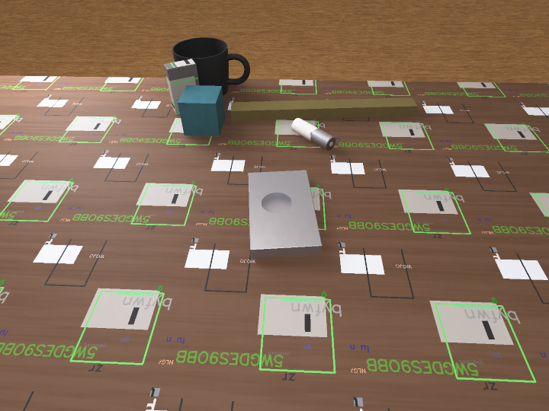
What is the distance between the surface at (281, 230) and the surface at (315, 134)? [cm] 18.6
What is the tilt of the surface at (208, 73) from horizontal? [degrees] 87
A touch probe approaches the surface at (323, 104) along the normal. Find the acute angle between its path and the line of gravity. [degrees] 1
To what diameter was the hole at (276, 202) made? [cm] 3.6
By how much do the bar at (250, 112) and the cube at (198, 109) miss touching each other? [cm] 1.1
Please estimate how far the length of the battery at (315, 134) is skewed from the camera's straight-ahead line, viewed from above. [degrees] 41
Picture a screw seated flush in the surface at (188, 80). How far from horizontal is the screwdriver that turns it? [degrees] 0
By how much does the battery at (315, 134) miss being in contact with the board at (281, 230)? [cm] 6.2
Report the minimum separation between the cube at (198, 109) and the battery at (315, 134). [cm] 10.6
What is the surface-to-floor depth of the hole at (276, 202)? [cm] 0.7
